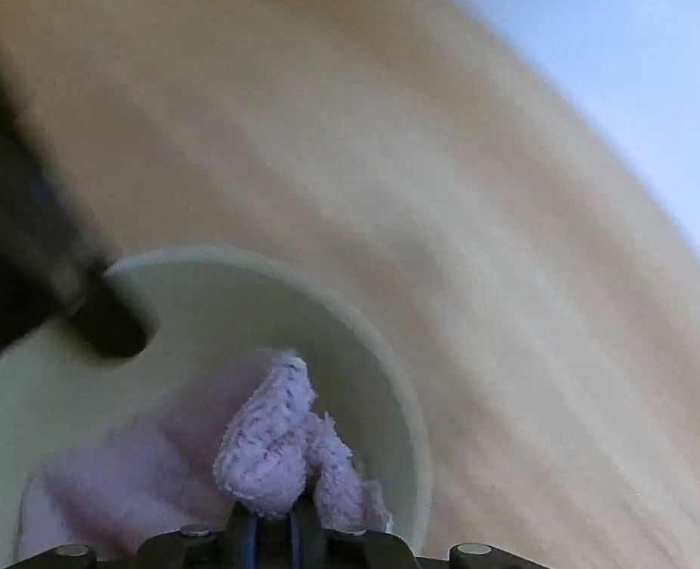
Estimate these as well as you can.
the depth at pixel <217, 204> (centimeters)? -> 25.6 cm
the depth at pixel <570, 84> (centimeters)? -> 37.5 cm
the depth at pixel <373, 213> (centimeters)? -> 28.1 cm
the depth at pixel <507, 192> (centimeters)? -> 31.9 cm
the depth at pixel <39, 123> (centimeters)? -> 24.8 cm
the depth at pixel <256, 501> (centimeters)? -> 10.8 cm
